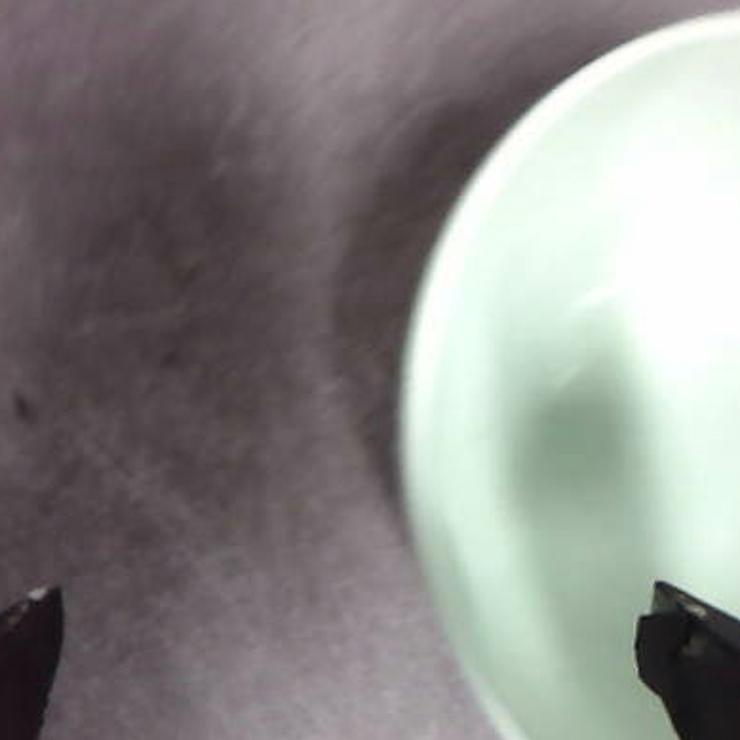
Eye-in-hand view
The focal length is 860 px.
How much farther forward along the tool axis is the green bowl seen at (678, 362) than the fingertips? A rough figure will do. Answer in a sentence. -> Along the gripper's pointing direction, the green bowl seen at (678, 362) lies ahead of the fingertips by 0.06 metres.
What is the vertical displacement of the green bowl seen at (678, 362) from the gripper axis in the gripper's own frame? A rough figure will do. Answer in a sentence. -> In the eye-in-hand camera, the up/down gap between the gripper's aim and the green bowl seen at (678, 362) is 0.02 metres up.
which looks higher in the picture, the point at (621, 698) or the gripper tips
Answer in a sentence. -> In the picture, the gripper tips appear higher than the point at (621, 698).
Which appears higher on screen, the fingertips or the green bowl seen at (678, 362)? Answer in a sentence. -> The green bowl seen at (678, 362) is higher in the picture.
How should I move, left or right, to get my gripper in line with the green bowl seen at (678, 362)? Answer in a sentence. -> To center on the green bowl seen at (678, 362), the arm must translate right.
